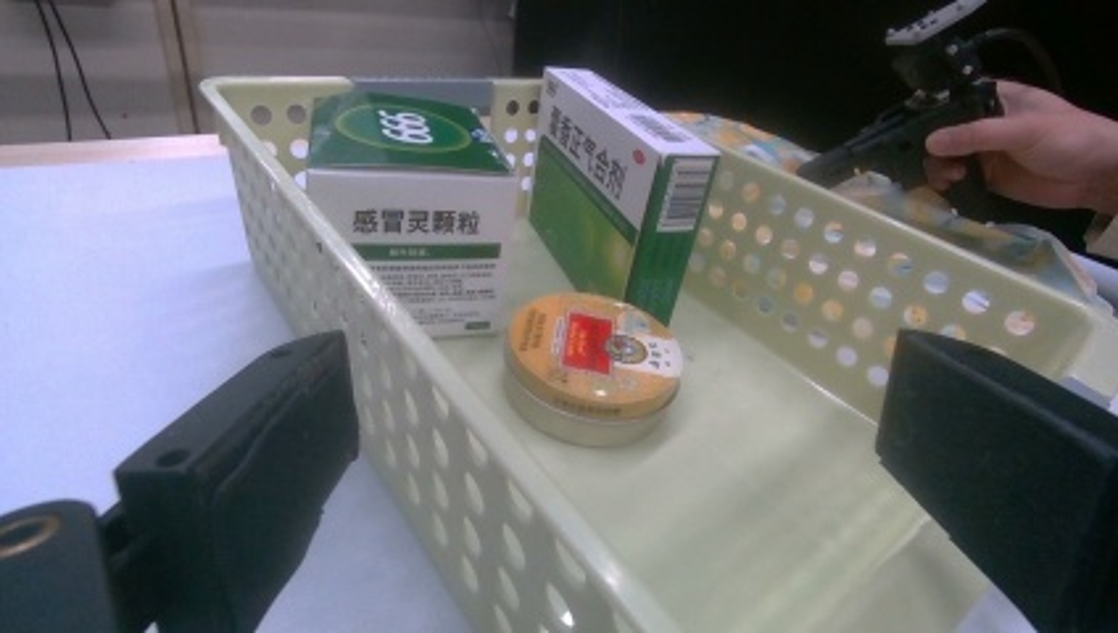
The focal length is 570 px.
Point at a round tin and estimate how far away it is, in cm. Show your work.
Pixel: (591, 354)
Endpoints: (507, 369), (678, 369)
Span in pixels = 678 - 507 = 171 px
Actual span ≈ 6.5 cm
Depth = focal length * actual span / span in pixels = 570 * 6.5 / 171 = 21.7 cm
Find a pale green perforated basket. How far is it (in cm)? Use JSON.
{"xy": [731, 526], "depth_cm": 19.3}
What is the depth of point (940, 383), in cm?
8.3
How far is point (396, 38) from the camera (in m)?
1.525
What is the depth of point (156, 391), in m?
0.202
